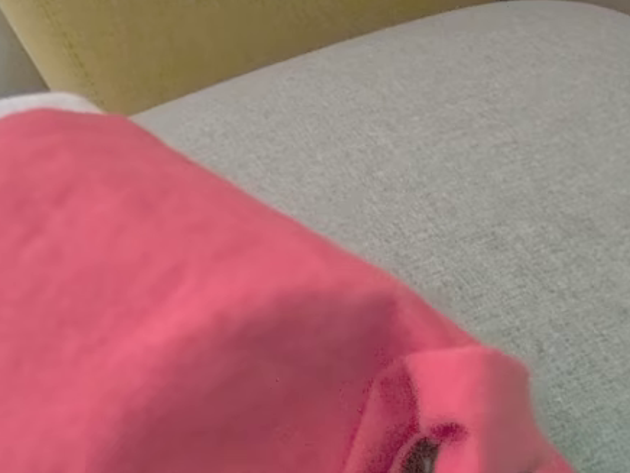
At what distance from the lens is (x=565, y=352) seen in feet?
0.62

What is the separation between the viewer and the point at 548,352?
189 millimetres

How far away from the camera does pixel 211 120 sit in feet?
1.13

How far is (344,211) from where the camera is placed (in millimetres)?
260

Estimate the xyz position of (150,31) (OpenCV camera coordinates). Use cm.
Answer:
(-8.9, -11.2, 46.3)

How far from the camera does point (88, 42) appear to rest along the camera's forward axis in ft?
1.53

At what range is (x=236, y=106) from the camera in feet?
1.15

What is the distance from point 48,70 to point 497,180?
1.141 ft

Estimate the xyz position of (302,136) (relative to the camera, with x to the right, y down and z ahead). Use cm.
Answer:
(-0.4, -3.9, 31.1)

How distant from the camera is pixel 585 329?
0.19m

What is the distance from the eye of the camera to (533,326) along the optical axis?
7.74 inches

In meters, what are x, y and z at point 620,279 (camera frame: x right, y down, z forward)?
(0.091, 0.011, 0.205)

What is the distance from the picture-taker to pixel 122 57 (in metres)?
0.47
